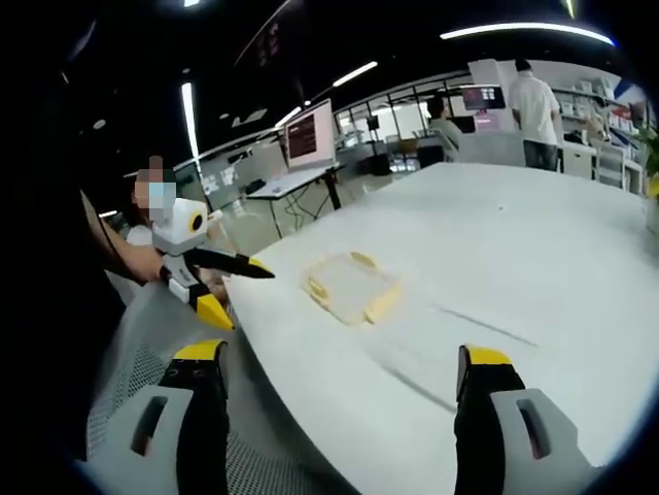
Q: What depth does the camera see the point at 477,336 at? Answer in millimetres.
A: 200 mm
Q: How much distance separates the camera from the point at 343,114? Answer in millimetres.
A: 4591 mm
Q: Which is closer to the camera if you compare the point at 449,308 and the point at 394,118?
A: The point at 449,308
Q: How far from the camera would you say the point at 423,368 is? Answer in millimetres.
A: 194 mm
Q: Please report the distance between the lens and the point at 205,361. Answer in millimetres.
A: 80 mm
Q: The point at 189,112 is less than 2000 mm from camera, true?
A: No
